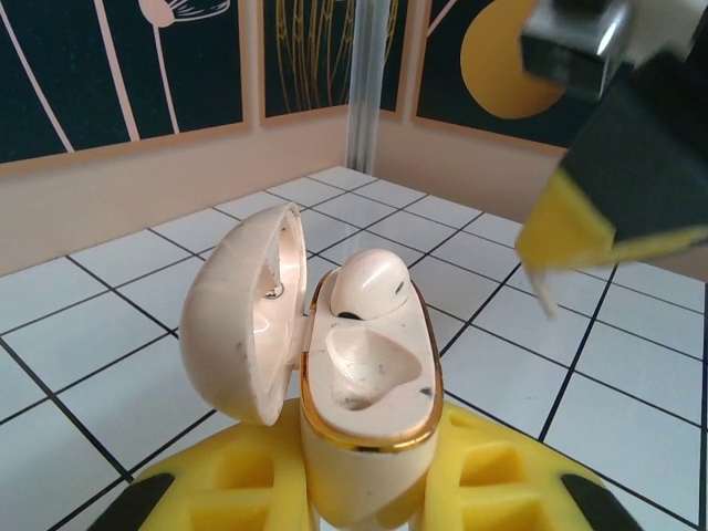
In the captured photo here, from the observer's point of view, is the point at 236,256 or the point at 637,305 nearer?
the point at 236,256

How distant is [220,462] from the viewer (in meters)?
0.069

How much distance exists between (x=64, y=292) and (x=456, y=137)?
61.5 cm

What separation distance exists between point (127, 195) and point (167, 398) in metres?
0.300

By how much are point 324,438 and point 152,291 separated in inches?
16.94

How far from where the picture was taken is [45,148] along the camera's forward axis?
0.436 meters

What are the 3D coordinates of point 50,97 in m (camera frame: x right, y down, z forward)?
(-0.296, -0.167, 0.425)

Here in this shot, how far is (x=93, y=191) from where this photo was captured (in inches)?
19.24

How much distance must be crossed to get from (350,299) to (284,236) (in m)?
0.021

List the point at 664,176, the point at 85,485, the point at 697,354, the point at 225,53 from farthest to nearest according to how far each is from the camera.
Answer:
the point at 225,53, the point at 697,354, the point at 85,485, the point at 664,176

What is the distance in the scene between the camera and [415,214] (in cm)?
66.6

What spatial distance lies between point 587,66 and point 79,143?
1.568ft

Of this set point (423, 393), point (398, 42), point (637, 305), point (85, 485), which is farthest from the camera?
point (398, 42)

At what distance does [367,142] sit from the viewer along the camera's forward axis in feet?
2.746

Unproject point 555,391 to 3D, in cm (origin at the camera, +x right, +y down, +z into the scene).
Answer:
(17.1, 10.3, 36.5)

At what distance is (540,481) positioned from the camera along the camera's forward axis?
63 millimetres

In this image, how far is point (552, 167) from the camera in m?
0.673

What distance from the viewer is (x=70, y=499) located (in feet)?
0.841

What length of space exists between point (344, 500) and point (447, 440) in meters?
0.019

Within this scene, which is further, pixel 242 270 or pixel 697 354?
pixel 697 354

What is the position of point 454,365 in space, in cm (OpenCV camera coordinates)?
(8.9, 8.5, 38.2)

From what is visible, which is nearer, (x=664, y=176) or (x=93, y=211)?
(x=664, y=176)

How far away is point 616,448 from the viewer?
0.318 meters
